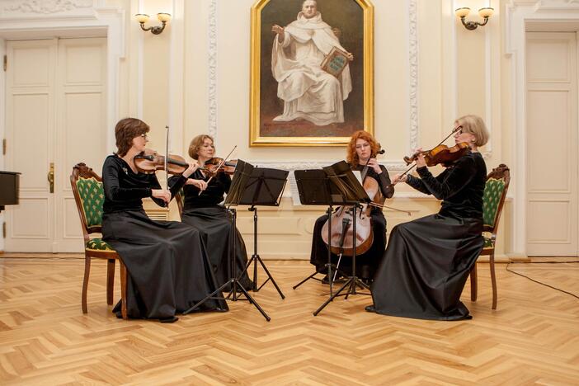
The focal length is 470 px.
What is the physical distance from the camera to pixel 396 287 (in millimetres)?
3137

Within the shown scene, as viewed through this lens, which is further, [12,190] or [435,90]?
[435,90]

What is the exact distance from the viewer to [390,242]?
3201mm

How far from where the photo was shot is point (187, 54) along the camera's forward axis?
18.7 feet

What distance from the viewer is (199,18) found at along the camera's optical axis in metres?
5.70

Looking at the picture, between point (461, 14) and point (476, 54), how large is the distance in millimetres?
494

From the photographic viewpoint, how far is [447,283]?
2.99m

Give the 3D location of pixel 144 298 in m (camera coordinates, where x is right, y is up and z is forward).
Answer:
(-0.89, -0.65, 2.91)

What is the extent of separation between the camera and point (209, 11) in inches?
223

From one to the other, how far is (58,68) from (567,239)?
687cm

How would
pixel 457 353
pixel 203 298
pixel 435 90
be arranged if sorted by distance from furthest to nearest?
1. pixel 435 90
2. pixel 203 298
3. pixel 457 353

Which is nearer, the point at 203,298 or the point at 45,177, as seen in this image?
the point at 203,298

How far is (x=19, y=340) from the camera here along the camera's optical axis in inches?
99.7

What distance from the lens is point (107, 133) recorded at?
5820mm

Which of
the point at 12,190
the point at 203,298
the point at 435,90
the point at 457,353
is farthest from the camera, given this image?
the point at 435,90

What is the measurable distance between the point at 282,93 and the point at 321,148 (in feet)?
2.64

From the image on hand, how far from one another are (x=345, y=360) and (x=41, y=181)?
539 centimetres

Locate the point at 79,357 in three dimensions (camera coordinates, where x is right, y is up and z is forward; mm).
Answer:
(-1004, -787, 2254)

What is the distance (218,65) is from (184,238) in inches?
125

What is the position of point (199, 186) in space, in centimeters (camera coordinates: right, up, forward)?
(-73, 5, 381)

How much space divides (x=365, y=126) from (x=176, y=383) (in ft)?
13.7

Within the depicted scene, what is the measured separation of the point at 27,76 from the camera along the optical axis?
6238 millimetres

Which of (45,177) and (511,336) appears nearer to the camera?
(511,336)
